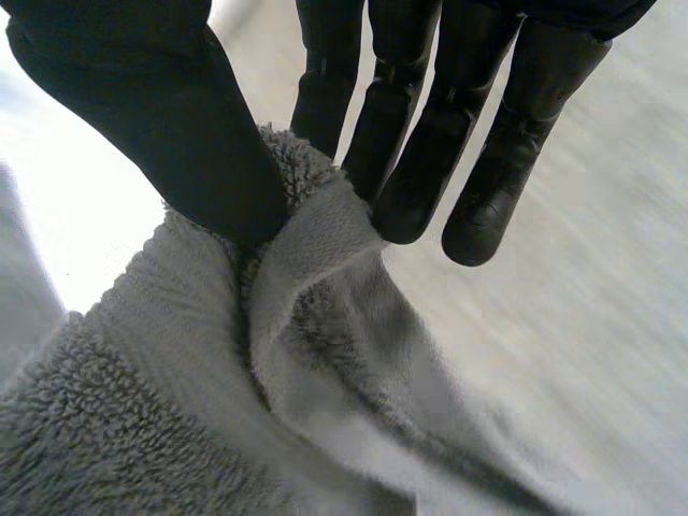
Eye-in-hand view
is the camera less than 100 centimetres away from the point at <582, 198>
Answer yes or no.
Yes

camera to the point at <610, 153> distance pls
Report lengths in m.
Approx. 0.516 metres

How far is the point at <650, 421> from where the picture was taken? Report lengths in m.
Approx. 0.466 metres

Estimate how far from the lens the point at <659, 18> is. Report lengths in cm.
Approx. 50.8 centimetres

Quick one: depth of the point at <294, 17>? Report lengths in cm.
Approx. 78.9 centimetres

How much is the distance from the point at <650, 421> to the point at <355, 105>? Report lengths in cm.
Approx. 58.5 centimetres

